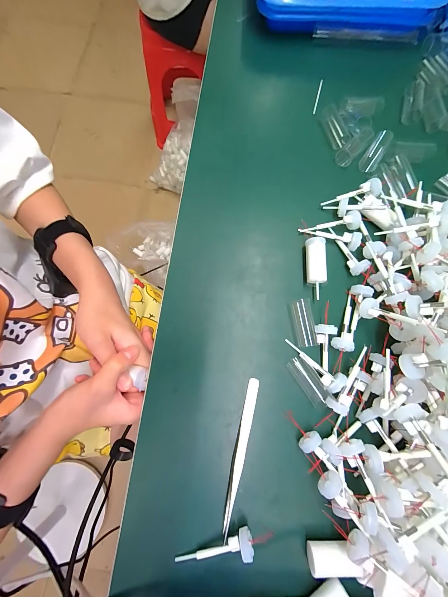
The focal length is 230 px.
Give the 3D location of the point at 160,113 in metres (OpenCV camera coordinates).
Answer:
(-0.290, -0.852, 1.048)

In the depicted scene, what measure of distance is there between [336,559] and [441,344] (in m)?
0.20

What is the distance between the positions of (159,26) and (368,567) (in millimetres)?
1258

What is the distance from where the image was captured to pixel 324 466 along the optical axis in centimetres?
20.4

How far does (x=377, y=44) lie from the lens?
0.34 m

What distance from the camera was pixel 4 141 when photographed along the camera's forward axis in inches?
9.65

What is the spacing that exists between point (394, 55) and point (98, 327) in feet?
1.79

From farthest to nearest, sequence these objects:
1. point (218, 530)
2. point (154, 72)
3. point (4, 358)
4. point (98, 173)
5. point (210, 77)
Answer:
point (98, 173) > point (154, 72) > point (210, 77) > point (4, 358) > point (218, 530)

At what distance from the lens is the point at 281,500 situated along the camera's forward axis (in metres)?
0.21

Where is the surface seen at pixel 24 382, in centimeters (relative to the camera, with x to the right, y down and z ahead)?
(-22.4, 9.4, 25.6)

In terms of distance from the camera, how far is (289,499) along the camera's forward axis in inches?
8.34

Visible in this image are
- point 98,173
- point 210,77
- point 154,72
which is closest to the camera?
point 210,77

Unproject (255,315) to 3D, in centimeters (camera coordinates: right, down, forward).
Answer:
(3.4, 1.8, 24.6)

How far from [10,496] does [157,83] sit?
4.306ft

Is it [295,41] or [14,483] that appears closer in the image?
[14,483]

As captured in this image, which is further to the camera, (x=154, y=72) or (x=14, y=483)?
(x=154, y=72)

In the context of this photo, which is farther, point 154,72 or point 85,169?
point 85,169

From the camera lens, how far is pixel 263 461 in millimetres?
219

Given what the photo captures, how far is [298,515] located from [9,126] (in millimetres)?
498

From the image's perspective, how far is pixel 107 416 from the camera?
23.0cm

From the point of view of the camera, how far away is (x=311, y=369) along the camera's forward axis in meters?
0.23

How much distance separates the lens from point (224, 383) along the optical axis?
23.4 centimetres

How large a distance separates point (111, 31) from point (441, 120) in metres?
2.07
